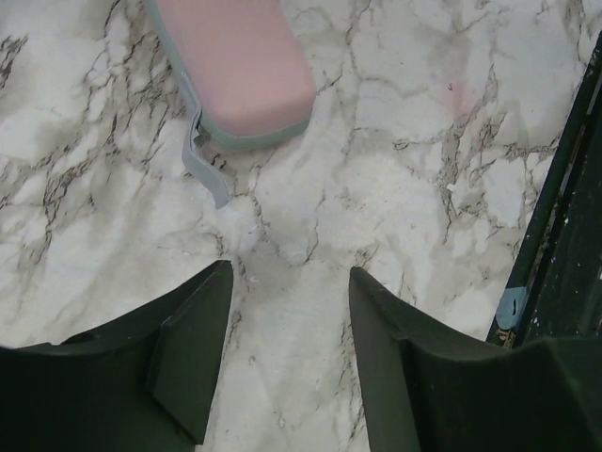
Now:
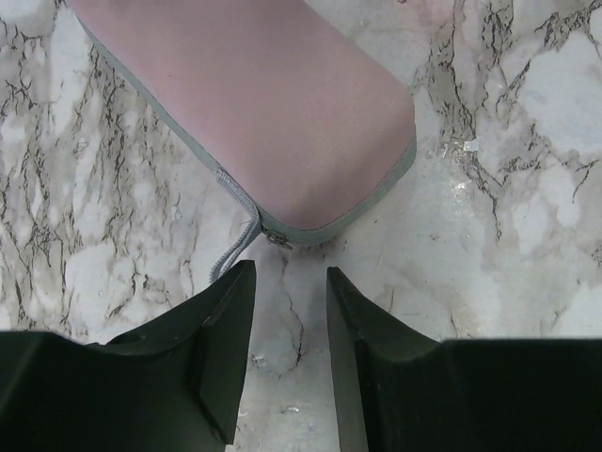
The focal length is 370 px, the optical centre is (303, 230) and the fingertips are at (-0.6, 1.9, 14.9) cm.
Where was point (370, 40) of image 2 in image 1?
[425, 99]
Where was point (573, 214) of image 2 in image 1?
[482, 248]
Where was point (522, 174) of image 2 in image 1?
[468, 215]
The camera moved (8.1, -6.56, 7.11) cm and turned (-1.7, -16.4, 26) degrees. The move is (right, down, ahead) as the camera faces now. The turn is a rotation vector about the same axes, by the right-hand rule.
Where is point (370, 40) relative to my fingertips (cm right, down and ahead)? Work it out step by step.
Same point in image 1: (425, 99)
Lens distortion: small
With the camera's turn undone = (425, 99) rotated by (1.7, 16.4, -26) degrees = (469, -2)
Parallax in x = 469 − 370 = 99 px
Pixels from centre = 469 − 303 = 166 px
Depth = (focal length × move right − pixels from centre × move ahead) ÷ parallax = (370 × 8.1 − 166 × 7.11) ÷ 99 = (2997 − 1180.26) ÷ 99 = 1816.74 ÷ 99 = 18.4 cm
Right of the camera ≈ 3.3 cm
Down from the camera ≈ -9.6 cm
Offset = (right, down, depth) − fingertips = (3.3, -9.6, 18.4) − (-0.6, 1.9, 14.9) = (3.9, -11.5, 3.5) cm
Between the fingers? no
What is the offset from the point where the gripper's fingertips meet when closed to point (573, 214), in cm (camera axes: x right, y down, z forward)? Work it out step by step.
Same point in image 1: (482, 248)
Lens distortion: small
With the camera's turn undone = (482, 248) rotated by (1.7, 16.4, -26) degrees = (619, 115)
Parallax in y = 115 − 214 = -99 px
Pixels from centre = 115 − 230 = -115 px
Depth = (focal length × move down − pixels from centre × move ahead) ÷ parallax = (370 × (-6.56) − (-115) × 7.11) ÷ (-99) = (-2427.2 − (-817.65)) ÷ (-99) = -1609.55 ÷ (-99) = 16.3 cm
Right of the camera ≈ 12.1 cm
Down from the camera ≈ -0.7 cm
Offset = (right, down, depth) − fingertips = (12.1, -0.7, 16.3) − (-0.6, 1.9, 14.9) = (12.7, -2.6, 1.4) cm
Between the fingers? no
